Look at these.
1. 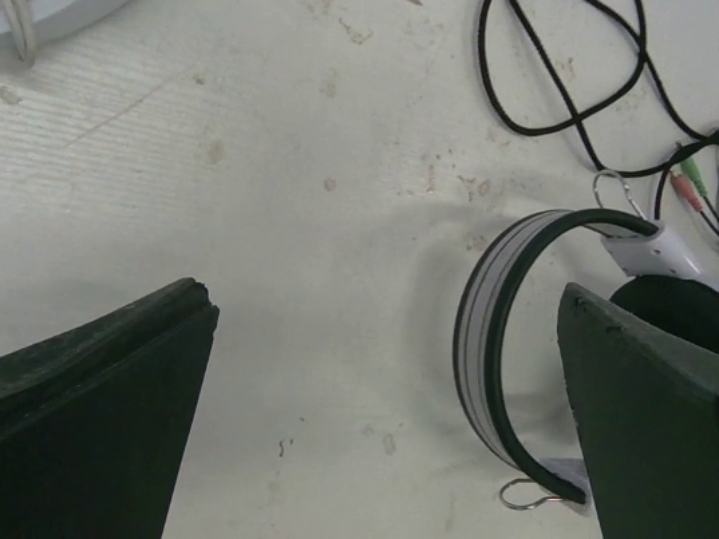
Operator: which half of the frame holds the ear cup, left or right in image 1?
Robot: right
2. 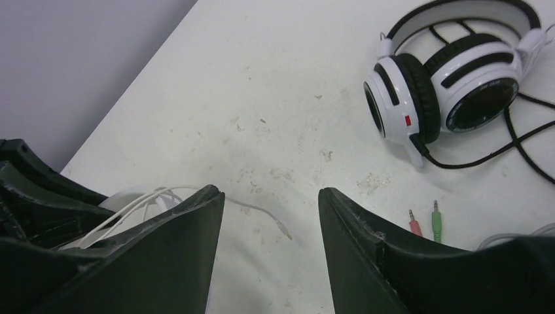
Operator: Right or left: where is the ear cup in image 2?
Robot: right
